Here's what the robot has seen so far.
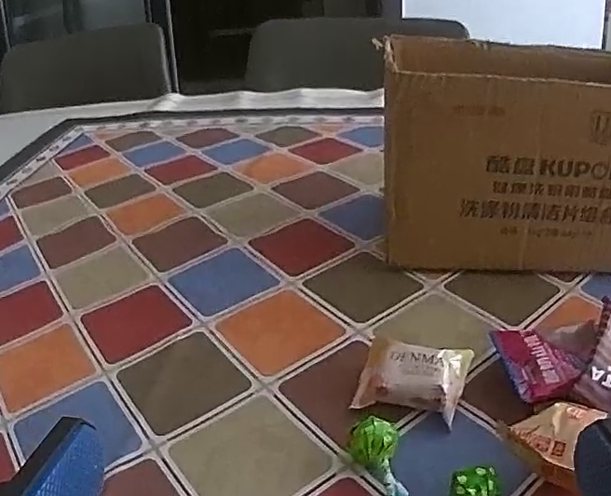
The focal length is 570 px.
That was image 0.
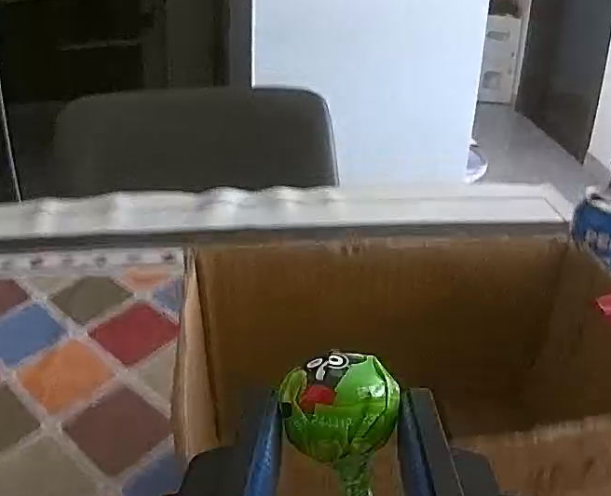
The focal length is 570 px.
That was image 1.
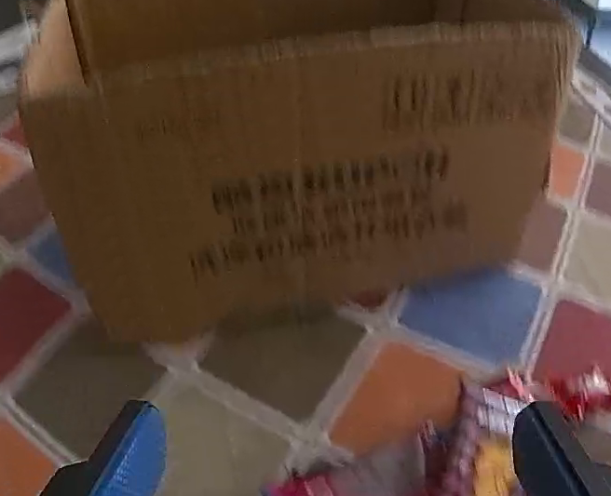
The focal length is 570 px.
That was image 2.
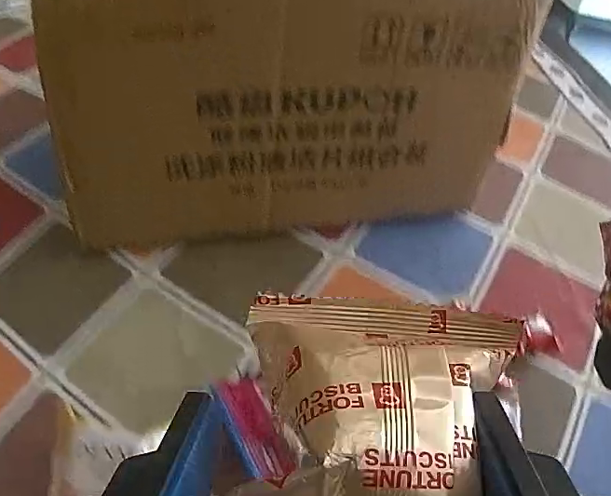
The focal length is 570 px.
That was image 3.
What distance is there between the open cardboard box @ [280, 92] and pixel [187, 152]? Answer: around 5.1 centimetres
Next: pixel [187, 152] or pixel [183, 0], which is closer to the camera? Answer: pixel [183, 0]
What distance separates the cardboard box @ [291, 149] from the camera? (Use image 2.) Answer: around 21.8 centimetres
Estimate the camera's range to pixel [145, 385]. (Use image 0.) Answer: around 33.2 centimetres
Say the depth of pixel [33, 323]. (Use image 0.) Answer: around 39.0 centimetres
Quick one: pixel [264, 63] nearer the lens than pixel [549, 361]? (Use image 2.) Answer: yes
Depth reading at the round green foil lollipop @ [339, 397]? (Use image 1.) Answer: around 11.1 centimetres
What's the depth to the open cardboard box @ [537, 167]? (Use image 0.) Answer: around 36.0 centimetres
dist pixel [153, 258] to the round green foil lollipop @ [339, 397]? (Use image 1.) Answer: around 48.1 centimetres
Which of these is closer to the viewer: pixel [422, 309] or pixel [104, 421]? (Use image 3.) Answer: pixel [422, 309]
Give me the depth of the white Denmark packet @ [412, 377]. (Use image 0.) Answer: around 29.2 centimetres
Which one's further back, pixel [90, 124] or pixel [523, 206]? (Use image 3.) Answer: pixel [523, 206]
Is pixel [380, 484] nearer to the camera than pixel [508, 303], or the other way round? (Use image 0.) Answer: pixel [380, 484]
